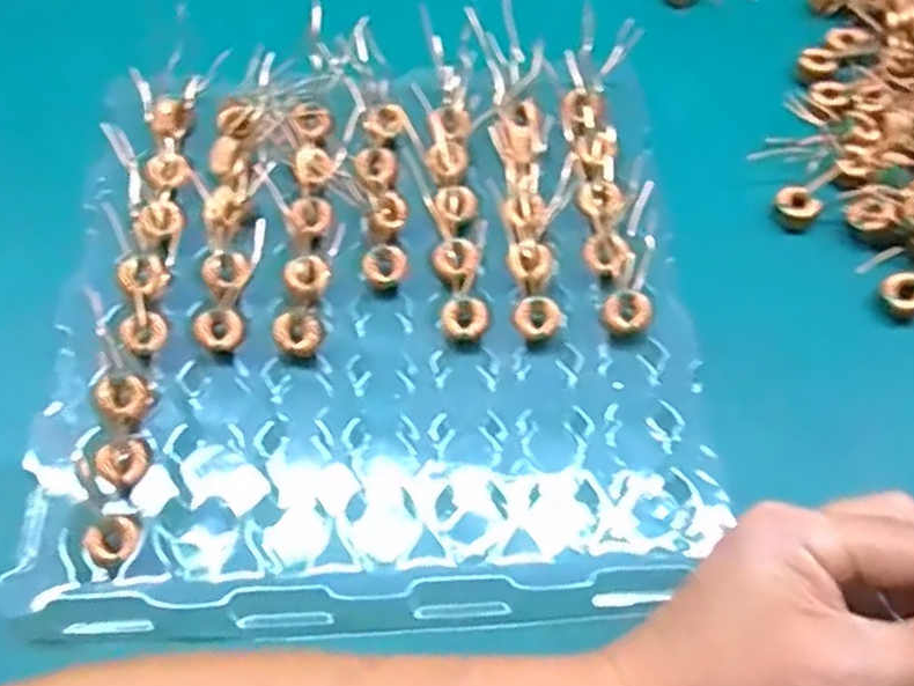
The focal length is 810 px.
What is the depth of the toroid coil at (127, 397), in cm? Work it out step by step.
Opposite edges: (93, 400), (154, 400)
Real size: about 2.7 cm
Size in the image = 154 - 93 = 61 px
Depth = focal length * real size / size in the image = 810 * 2.7 / 61 = 35.9 cm
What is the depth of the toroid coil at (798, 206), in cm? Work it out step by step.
Opposite edges: (776, 192), (813, 222)
Real size: about 2.4 cm
Size in the image = sqrt((813 - 776)^2 + (222 - 192)^2) = 48 px
Depth = focal length * real size / size in the image = 810 * 2.4 / 48 = 40.5 cm
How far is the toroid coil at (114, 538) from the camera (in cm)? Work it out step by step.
Opposite edges: (81, 540), (139, 540)
Real size: about 2.3 cm
Size in the image = 139 - 81 = 58 px
Depth = focal length * real size / size in the image = 810 * 2.3 / 58 = 32.1 cm
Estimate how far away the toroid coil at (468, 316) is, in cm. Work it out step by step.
Opposite edges: (439, 319), (490, 319)
Real size: about 2.3 cm
Size in the image = 490 - 439 = 51 px
Depth = focal length * real size / size in the image = 810 * 2.3 / 51 = 36.5 cm
